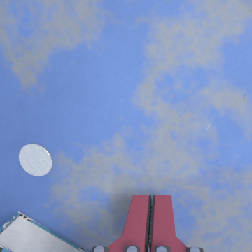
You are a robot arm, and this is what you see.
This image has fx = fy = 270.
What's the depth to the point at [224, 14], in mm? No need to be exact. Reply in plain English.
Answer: Somewhere near 131mm.
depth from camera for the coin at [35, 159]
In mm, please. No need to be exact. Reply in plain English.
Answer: Maybe 184mm.
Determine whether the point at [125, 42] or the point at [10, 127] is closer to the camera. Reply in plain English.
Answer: Going with the point at [125, 42].
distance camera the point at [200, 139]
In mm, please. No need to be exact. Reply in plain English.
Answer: 153mm, roughly.
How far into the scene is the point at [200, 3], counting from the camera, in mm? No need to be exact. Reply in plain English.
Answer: Looks like 132mm.
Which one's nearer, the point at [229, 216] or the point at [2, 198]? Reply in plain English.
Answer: That would be the point at [229, 216].
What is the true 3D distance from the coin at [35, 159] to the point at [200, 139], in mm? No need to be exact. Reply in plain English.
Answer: Approximately 107mm.
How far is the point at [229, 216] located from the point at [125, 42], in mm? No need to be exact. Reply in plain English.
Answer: About 122mm apart.
